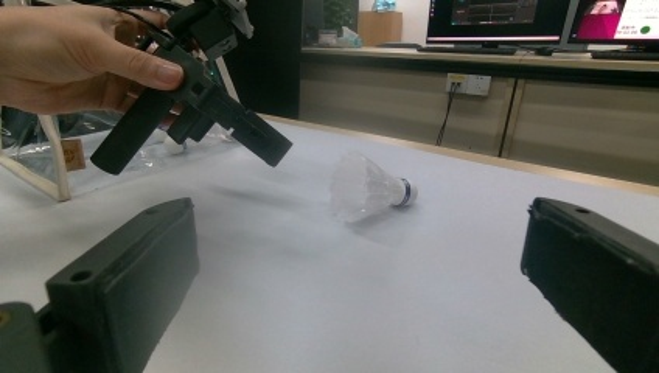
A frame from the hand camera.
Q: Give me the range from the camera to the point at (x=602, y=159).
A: About 1.192 m.
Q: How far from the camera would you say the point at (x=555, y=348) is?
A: About 0.177 m.
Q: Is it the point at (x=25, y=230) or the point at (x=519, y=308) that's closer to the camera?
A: The point at (x=519, y=308).
